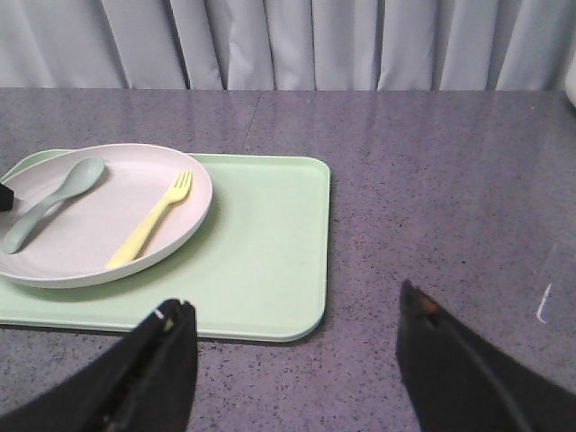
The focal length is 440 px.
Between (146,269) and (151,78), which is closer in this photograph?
(146,269)

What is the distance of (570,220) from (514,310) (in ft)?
0.492

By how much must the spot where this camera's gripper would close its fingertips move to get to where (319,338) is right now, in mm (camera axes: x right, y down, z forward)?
(23, 69, 221)

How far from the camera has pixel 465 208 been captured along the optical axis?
0.466 meters

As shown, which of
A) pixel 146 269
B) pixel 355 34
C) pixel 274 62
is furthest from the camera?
pixel 274 62

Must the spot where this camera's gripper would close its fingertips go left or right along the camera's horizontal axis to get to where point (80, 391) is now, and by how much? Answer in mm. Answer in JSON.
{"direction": "left", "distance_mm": 36}

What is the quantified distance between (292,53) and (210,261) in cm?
43.1

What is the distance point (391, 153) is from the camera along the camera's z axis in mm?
563

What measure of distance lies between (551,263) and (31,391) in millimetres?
429

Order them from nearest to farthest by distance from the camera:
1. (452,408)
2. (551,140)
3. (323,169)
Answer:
(452,408), (323,169), (551,140)

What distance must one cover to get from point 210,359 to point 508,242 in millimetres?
292

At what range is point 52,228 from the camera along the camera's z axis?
1.473 ft

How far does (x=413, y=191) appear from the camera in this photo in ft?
1.618

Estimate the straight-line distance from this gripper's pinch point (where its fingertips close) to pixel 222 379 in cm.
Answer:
22.1

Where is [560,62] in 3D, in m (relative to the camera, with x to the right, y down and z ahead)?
(0.423, -0.220, 0.687)

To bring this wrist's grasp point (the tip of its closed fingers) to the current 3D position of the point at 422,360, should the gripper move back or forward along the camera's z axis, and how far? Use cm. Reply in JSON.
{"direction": "back", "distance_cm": 2.0}

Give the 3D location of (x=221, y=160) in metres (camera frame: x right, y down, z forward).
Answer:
(-0.078, -0.056, 0.549)

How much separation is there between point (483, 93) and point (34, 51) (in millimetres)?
739

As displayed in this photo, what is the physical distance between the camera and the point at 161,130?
2.082 ft

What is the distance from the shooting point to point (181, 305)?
0.346 feet

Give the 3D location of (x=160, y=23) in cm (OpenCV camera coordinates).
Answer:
(-19.5, -28.4, 69.8)

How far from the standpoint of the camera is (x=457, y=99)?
69.1 centimetres

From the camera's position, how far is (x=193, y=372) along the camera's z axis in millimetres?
111

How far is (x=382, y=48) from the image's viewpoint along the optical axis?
27.25 inches

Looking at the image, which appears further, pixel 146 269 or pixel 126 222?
pixel 126 222

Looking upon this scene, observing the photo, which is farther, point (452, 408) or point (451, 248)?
point (451, 248)

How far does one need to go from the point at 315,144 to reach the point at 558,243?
11.73 inches
